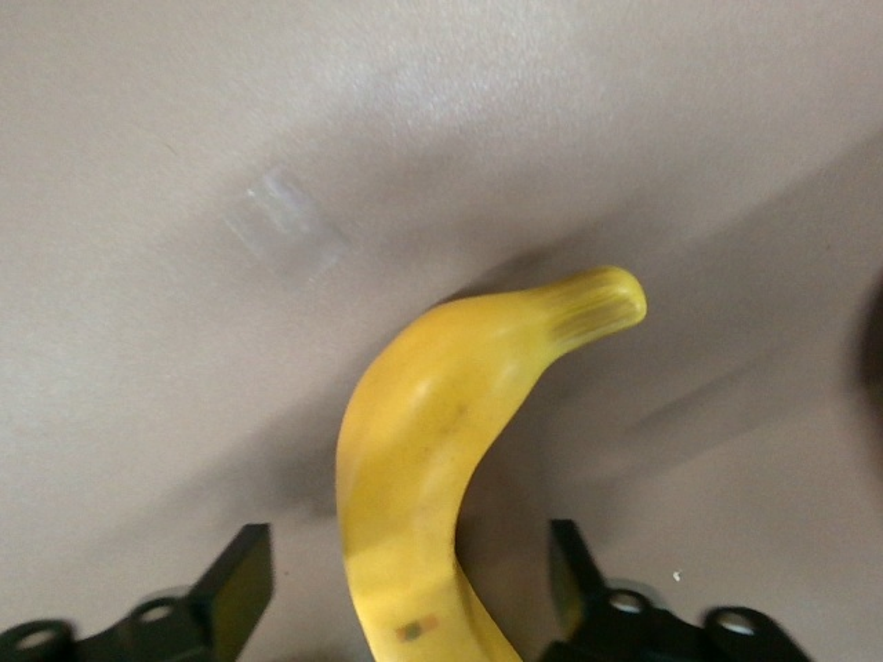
- For alignment with the banana, how should the TCP move across and up or down in its own frame (cm)? No need to be exact.
- 1 centimetre right and 5 centimetres up in the tool frame.
- depth of the banana
I need it in cm. No need to be exact.
- Somewhere near 13 centimetres.
